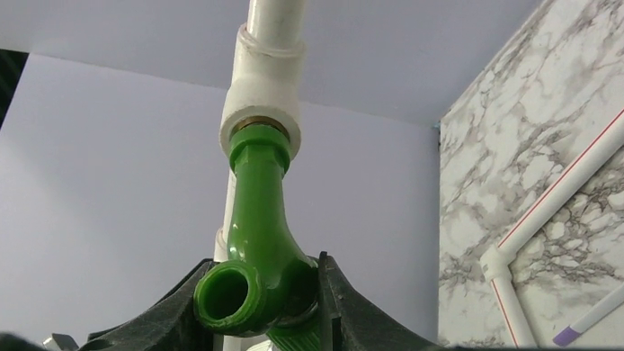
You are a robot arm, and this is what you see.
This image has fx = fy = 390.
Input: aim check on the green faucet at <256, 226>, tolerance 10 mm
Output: no
